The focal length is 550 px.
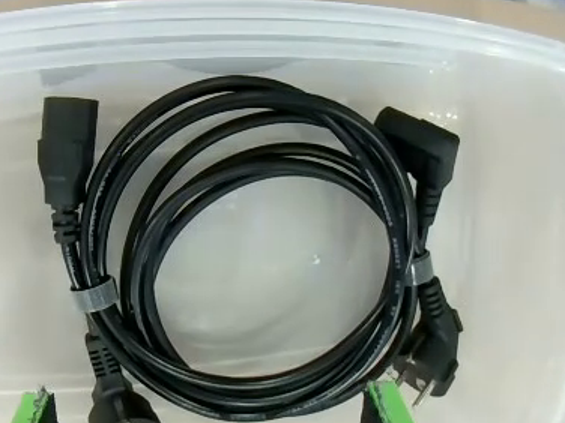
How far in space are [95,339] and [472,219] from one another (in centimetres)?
20.4

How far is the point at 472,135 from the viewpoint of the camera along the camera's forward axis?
0.274 meters

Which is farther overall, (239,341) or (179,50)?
(239,341)

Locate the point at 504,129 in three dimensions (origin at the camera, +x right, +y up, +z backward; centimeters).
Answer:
(11.0, 4.1, -25.2)

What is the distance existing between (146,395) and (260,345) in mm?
66

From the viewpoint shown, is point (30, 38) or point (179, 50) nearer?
point (30, 38)

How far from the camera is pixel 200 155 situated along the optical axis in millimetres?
242

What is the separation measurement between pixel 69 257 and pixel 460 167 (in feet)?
0.664

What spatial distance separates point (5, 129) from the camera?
219mm

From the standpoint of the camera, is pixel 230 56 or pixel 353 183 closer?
pixel 230 56

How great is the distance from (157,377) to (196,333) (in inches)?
1.49

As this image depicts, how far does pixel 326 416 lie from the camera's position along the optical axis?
283 millimetres

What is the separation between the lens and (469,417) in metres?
0.274

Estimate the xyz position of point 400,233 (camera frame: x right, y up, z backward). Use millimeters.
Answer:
(57, -10, -260)

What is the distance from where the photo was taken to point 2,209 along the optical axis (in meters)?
0.229

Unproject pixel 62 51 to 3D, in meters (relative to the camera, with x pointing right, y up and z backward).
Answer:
(-0.090, 0.069, -0.209)

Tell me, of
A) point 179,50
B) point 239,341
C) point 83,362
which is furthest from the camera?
point 239,341

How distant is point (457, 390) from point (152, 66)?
0.786ft

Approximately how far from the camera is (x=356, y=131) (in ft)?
0.773

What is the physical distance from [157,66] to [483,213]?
7.13 inches

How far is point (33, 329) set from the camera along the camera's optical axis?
0.245 meters

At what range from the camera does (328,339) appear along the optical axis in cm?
29.1

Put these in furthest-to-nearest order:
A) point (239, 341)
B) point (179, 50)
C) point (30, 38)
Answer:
point (239, 341) > point (179, 50) > point (30, 38)
